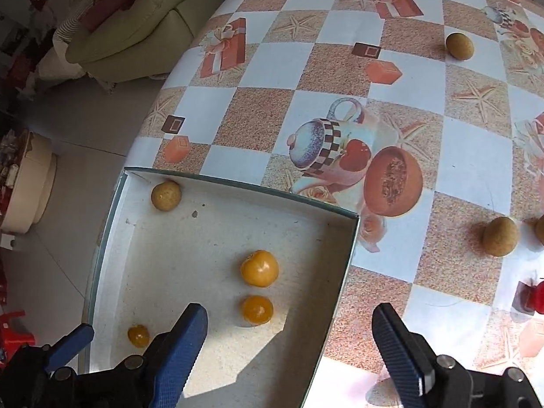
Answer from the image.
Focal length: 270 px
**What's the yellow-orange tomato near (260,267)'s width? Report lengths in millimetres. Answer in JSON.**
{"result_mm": 25}

